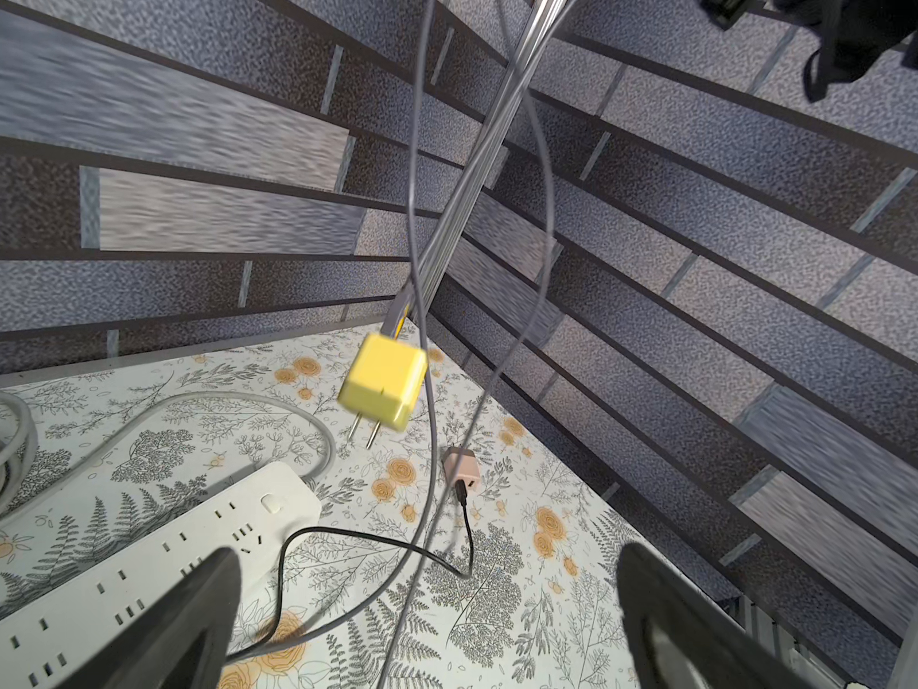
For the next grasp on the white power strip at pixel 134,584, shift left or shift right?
For the white power strip at pixel 134,584, it's left.
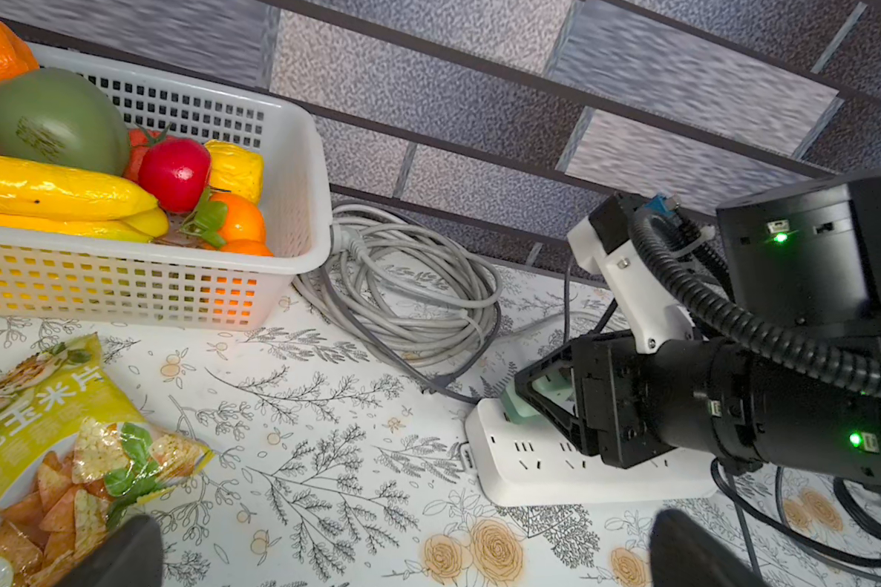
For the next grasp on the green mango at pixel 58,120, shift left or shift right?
For the green mango at pixel 58,120, it's left.
